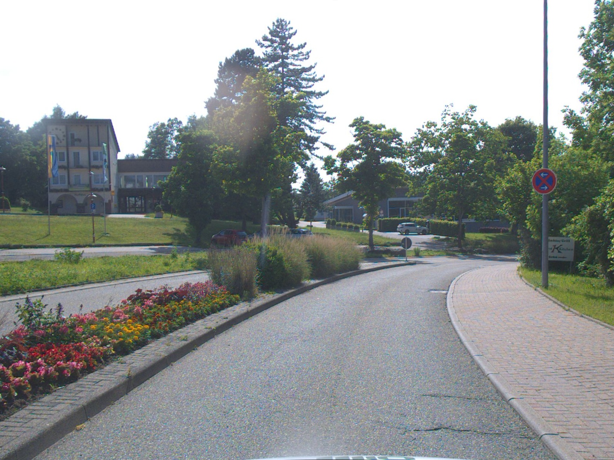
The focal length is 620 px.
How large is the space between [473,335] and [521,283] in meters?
8.75

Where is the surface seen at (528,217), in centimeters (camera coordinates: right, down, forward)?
(805, -45, 2220)

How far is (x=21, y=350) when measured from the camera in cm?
604

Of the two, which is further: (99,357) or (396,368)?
(396,368)

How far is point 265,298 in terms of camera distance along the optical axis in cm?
1298

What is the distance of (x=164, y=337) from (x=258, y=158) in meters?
21.6

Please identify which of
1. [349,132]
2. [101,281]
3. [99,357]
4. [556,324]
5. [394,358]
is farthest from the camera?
[349,132]

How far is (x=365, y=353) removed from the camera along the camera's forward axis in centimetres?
779

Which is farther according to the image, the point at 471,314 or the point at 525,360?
the point at 471,314

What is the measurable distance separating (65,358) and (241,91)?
26.6 meters

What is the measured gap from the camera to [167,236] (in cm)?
5508

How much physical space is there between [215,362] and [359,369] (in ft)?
5.64

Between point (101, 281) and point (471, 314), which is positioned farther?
point (101, 281)

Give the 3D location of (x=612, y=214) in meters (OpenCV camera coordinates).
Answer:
(6.58, -0.32, 13.10)

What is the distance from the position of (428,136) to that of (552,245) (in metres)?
55.3

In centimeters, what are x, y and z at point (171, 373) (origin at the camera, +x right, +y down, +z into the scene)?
(-146, 148, 674)

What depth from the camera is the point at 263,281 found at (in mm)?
14597

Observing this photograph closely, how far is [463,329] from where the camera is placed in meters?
9.53

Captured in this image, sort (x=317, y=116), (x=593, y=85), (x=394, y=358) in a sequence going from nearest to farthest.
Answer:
1. (x=394, y=358)
2. (x=593, y=85)
3. (x=317, y=116)

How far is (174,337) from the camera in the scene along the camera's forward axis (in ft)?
27.2

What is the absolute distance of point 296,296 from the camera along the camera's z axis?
1467 centimetres

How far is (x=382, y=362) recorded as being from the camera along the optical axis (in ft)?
23.5

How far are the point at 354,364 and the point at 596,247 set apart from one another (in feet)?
33.7
